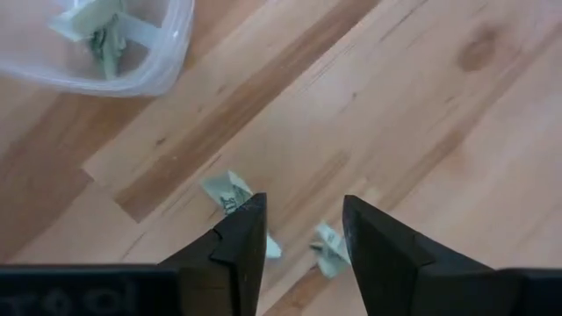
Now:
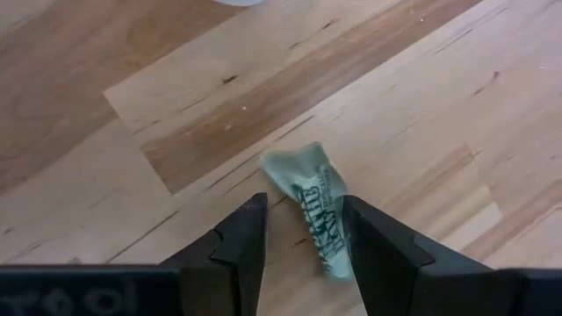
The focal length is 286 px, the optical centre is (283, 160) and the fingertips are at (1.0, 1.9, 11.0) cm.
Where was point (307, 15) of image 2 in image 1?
[204, 87]
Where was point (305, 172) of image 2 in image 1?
[226, 189]
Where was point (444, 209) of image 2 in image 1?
[333, 200]
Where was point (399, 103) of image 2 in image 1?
[282, 132]
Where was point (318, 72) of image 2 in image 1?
[221, 123]
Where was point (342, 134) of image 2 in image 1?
[246, 161]
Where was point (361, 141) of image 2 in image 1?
[260, 163]
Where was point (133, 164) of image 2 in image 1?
[108, 209]
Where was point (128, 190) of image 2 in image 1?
[109, 226]
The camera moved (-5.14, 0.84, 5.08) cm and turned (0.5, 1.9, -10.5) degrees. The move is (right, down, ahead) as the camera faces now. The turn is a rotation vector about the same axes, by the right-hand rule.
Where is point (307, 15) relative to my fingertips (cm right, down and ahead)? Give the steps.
In image 1: (204, 87)
Lens distortion: small
Without the rotation = (204, 87) rotated by (-0.5, -1.9, 10.5) degrees = (209, 75)
Disparity in x = 209 - 307 = -98 px
Pixels from centre = 209 - 283 = -74 px
Depth = (focal length * move right - pixels from centre * move ahead) / disparity = (286 * (-5.14) - (-74) * 5.08) / (-98) = (-1470.04 - (-375.92)) / (-98) = -1094.12 / (-98) = 11.2 cm
Right of the camera = (x - centre x) * depth / focal length = (307 - 283) * 11.2 / 286 = 0.9 cm
Down from the camera = (y - centre y) * depth / focal length = (15 - 160) * 11.2 / 286 = -5.7 cm
Offset = (right, down, depth) - fingertips = (0.9, -5.7, 11.2) - (1.0, 1.9, 11.0) = (-0.1, -7.6, 0.2) cm
Between the fingers? no
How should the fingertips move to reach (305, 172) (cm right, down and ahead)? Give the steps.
In image 1: (226, 189)
Lens distortion: small
Without the rotation = (226, 189) rotated by (-0.5, -1.9, 10.5) degrees = (211, 180)
Disparity in x = 211 - 305 = -94 px
Pixels from centre = 211 - 283 = -72 px
Depth = (focal length * move right - pixels from centre * move ahead) / disparity = (286 * (-5.14) - (-72) * 5.08) / (-94) = (-1470.04 - (-365.76)) / (-94) = -1104.28 / (-94) = 11.7 cm
Right of the camera = (x - centre x) * depth / focal length = (305 - 283) * 11.7 / 286 = 0.9 cm
Down from the camera = (y - centre y) * depth / focal length = (172 - 160) * 11.7 / 286 = 0.5 cm
Offset = (right, down, depth) - fingertips = (0.9, 0.5, 11.7) - (1.0, 1.9, 11.0) = (-0.1, -1.4, 0.7) cm
Between the fingers? maybe
